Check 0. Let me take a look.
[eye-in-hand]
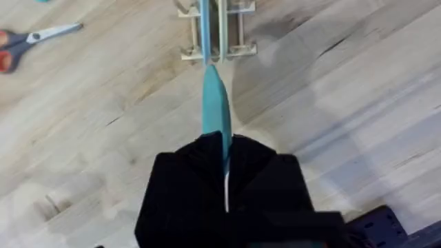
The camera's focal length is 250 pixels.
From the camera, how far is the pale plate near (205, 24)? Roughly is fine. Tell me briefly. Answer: Its depth is about 13 inches.
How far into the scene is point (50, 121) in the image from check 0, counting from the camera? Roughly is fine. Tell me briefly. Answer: It's 19 inches away.
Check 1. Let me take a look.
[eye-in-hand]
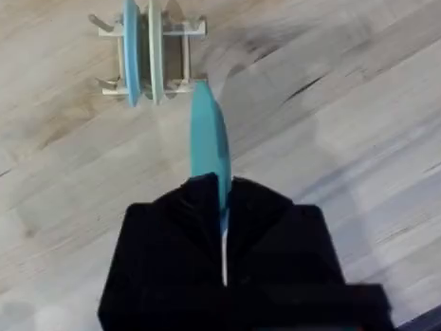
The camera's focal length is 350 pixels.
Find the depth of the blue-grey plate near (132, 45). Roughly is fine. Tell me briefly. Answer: Estimated at 12 inches.
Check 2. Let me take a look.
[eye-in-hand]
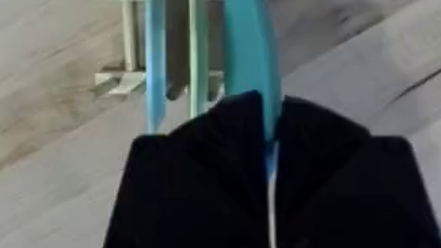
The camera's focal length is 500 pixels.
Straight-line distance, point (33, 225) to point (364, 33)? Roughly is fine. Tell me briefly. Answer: It's about 12 inches.
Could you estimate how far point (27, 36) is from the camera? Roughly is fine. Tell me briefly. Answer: I'd estimate 15 inches.
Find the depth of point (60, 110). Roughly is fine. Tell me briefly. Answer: Close to 15 inches.
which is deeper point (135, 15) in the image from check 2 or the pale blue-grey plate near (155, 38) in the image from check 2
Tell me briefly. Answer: Point (135, 15) in the image from check 2.
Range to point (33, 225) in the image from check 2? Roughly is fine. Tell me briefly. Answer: About 16 inches.
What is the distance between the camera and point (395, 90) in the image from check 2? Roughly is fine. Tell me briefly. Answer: 15 inches.
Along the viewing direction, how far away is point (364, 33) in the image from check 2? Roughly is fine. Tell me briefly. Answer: 14 inches from the camera.
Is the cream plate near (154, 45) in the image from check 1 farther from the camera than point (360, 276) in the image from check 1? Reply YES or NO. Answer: NO
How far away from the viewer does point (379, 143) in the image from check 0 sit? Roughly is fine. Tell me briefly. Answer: Roughly 17 inches.
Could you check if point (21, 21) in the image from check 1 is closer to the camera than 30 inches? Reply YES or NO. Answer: YES
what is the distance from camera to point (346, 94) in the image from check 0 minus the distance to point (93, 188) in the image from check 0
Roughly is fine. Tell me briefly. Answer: Estimated -3 inches.
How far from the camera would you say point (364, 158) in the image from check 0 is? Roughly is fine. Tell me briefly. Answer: Looks like 17 inches.
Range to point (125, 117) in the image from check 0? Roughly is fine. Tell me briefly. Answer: Its depth is about 18 inches.
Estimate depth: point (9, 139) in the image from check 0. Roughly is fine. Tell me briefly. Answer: 20 inches, roughly.
